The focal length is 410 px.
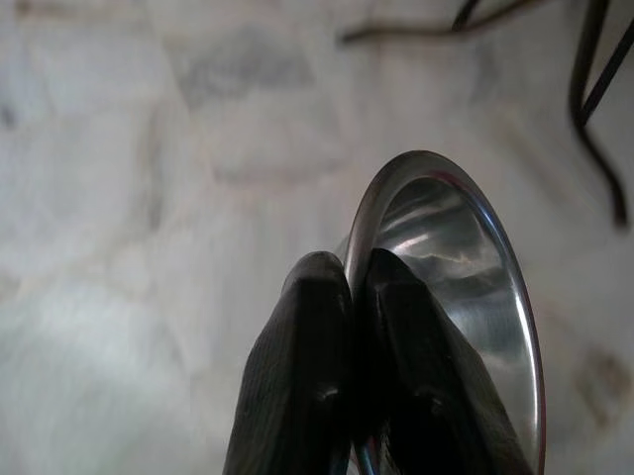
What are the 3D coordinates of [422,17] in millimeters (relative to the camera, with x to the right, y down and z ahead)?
(221, -470, 850)

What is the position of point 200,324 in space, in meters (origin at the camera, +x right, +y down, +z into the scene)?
(-0.198, 0.146, 0.670)

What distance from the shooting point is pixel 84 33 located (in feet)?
2.705

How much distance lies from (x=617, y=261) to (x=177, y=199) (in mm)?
850

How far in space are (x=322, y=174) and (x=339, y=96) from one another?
17.2cm

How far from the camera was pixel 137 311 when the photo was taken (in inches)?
26.43

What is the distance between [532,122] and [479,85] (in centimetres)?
12.9

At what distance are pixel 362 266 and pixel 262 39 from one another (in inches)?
33.82

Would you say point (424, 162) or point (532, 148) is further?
point (532, 148)

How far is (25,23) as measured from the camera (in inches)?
32.55

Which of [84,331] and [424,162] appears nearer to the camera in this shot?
[424,162]

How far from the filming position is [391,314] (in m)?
0.069

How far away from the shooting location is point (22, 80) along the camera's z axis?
80.1 centimetres

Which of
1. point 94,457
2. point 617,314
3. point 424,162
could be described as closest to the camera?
point 424,162

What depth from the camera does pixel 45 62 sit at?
0.810m

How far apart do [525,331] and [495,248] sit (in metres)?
0.039

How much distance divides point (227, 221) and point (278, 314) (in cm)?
67.2

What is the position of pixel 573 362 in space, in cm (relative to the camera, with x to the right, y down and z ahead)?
(47.6, 23.6, 74.4)

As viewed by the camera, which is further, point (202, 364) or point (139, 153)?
point (139, 153)

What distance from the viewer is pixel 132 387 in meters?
0.643

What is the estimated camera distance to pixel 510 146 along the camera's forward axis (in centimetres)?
79.0

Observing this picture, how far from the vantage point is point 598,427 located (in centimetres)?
71.6

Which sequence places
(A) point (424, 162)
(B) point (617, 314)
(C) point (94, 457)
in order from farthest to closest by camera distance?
(B) point (617, 314) → (C) point (94, 457) → (A) point (424, 162)
